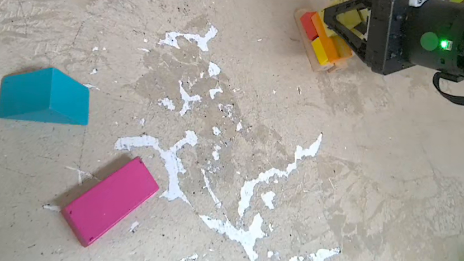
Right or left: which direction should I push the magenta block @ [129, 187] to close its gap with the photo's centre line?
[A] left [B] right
[B]
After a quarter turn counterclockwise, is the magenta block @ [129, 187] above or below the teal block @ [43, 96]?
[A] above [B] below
[A]
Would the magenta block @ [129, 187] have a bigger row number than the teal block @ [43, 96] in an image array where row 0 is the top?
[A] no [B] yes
[B]
